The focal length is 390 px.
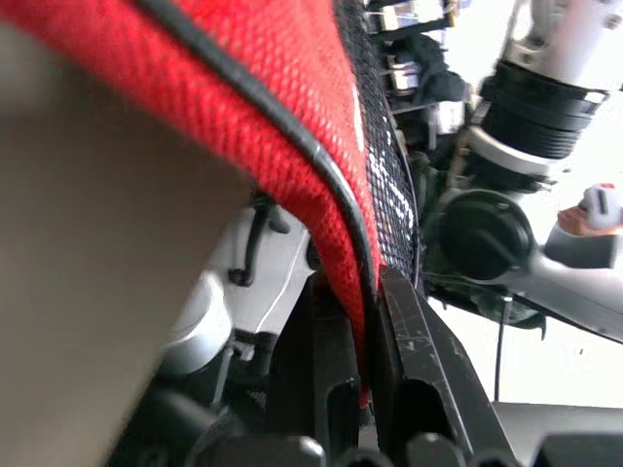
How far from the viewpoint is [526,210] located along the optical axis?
0.747 feet

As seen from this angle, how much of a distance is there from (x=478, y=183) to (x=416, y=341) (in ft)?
0.669

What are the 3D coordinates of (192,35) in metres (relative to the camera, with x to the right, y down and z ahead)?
(-0.019, -0.031, 0.059)

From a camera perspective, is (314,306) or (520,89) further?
(520,89)

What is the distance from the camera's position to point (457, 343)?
6.6 centimetres

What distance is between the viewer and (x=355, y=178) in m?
0.065

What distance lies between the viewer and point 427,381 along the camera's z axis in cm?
6.0

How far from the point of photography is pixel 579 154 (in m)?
0.210

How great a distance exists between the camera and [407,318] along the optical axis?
69 millimetres

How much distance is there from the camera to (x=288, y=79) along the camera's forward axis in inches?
2.43

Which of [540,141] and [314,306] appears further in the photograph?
[540,141]

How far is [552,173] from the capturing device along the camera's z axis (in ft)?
0.708

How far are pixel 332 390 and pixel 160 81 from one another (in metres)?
0.055

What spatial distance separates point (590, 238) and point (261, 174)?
0.811 feet

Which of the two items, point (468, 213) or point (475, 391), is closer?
point (475, 391)

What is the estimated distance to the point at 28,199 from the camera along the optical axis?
0.271 ft

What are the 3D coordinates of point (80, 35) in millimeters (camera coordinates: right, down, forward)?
(-36, -31, 58)

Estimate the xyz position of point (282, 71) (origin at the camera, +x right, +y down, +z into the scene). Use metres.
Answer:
(-0.005, -0.027, 0.062)

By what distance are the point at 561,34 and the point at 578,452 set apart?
20.0cm

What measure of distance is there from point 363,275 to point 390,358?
15mm
